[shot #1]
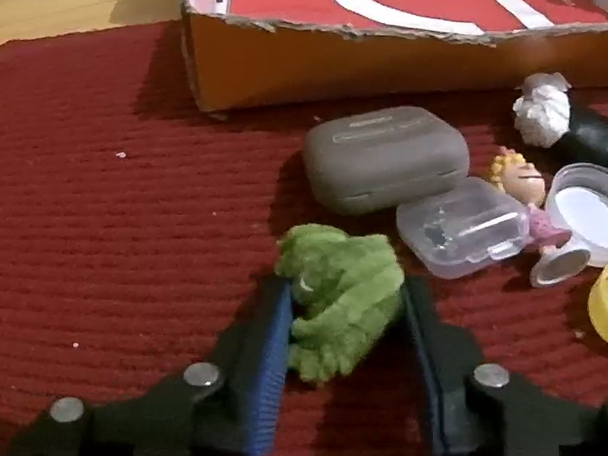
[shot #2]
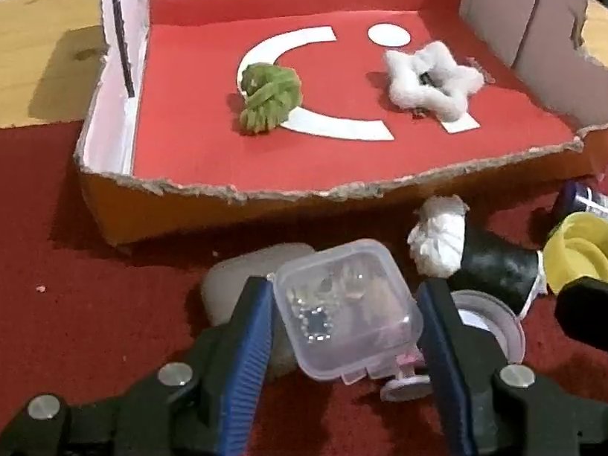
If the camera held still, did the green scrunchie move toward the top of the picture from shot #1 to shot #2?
Yes
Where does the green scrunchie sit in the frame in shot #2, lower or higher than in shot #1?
Higher
